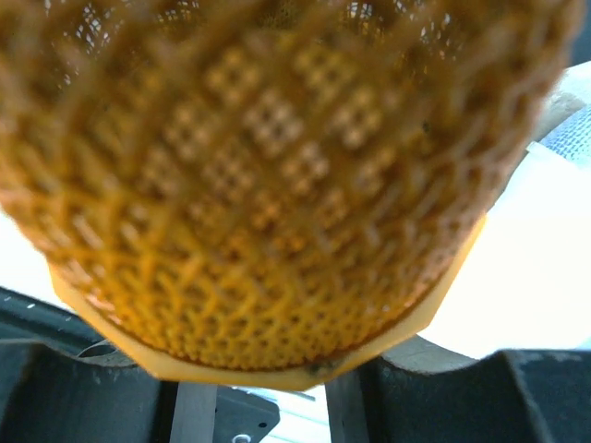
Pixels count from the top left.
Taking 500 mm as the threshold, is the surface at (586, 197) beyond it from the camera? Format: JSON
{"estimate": false}
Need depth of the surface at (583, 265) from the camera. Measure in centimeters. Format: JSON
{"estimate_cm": 26.3}
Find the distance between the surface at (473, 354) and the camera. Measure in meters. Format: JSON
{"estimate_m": 0.295}
